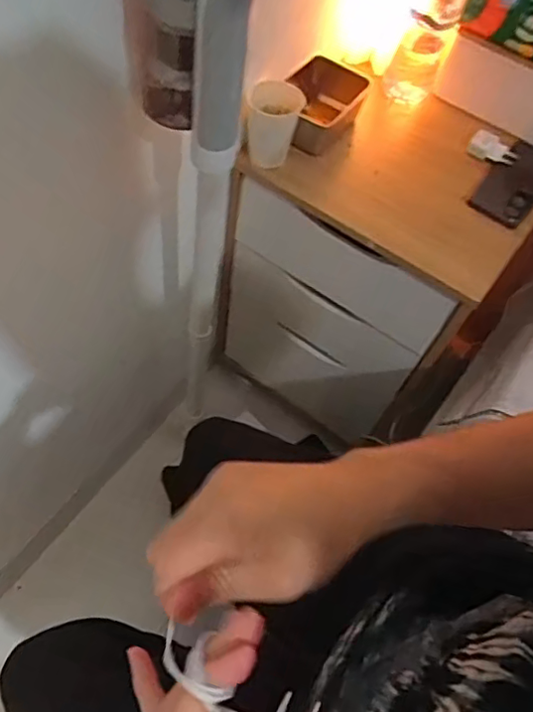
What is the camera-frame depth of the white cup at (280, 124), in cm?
79.4
